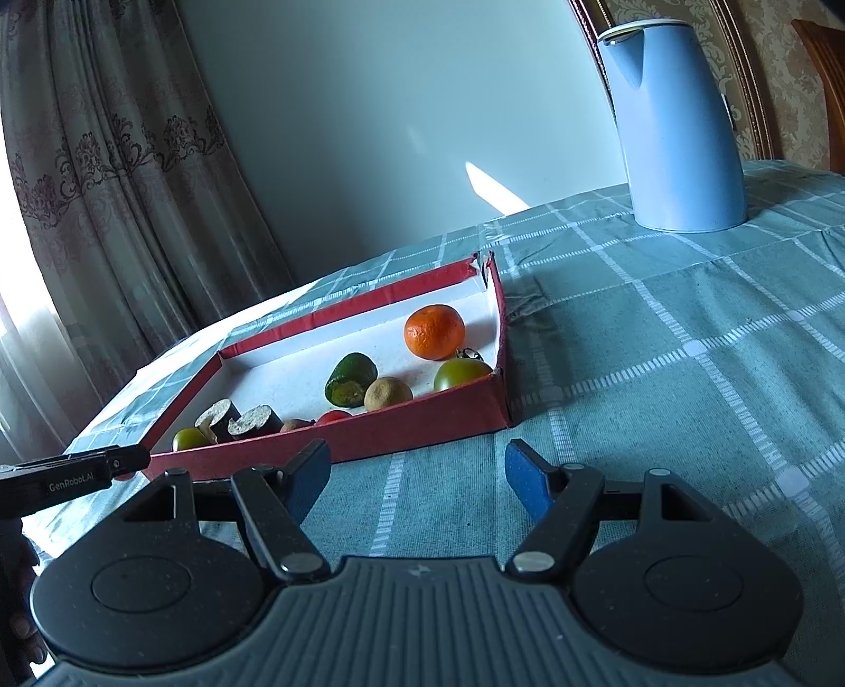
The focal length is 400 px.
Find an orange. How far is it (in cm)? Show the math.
Pixel: (435, 330)
Endpoints: (404, 332), (465, 332)
Size in pixels = 465 - 404 = 61 px
Physical size ≈ 4.2 cm
Distance from the camera = focal length · physical size / size in pixels = 400 · 4.2 / 61 = 27.5 cm
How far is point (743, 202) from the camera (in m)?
0.29
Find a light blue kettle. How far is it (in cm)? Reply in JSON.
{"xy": [673, 120], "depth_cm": 26.9}
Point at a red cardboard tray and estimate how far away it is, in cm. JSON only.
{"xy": [283, 365], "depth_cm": 37.9}
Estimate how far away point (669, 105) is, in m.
0.26
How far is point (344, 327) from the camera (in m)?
0.38
